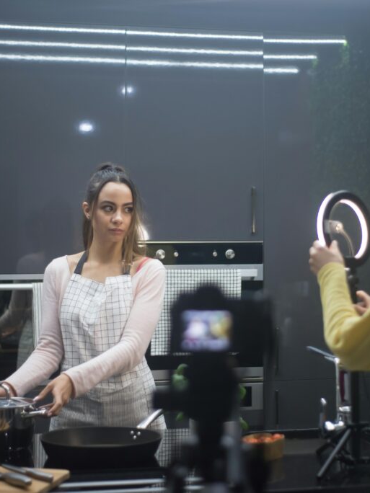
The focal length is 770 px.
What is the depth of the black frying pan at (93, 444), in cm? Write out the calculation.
Edges: (41, 445), (162, 440)
Physical span parallel to the image plane ≈ 26.8 cm
Span in pixels = √((162 − 41)² + (445 − 440)²) = 121 px
Distance = focal length × physical span ÷ span in pixels = 770 × 26.8 ÷ 121 = 170.5 cm
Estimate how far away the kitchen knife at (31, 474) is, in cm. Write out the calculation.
Edges: (2, 464), (53, 479)
Physical span parallel to the image plane ≈ 10.8 cm
Span in pixels = √((53 − 2)² + (479 − 464)²) = 53 px
Distance = focal length × physical span ÷ span in pixels = 770 × 10.8 ÷ 53 = 156.9 cm
